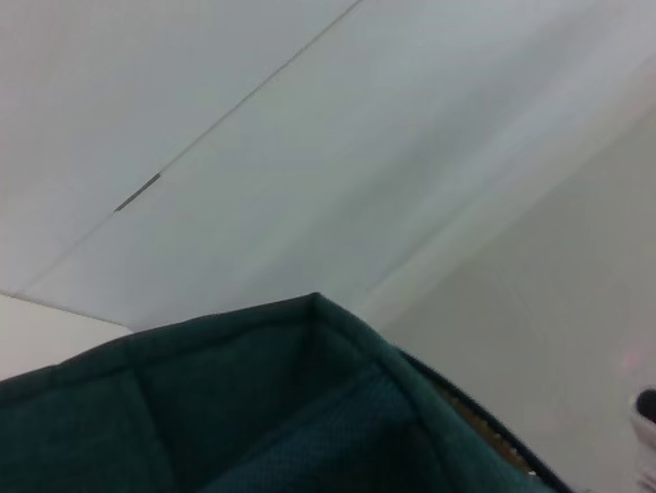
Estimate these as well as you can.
Input: Tell me if pixel (111, 247) is nearer to the camera than 0.34 metres.
Output: No
Input: I'm wondering how far pixel (596, 230) is from pixel (619, 70). [m]
Output: 0.51 metres
Input: Please tell me the depth of pixel (594, 398) as seen from the camera. [m]
Output: 1.65 metres
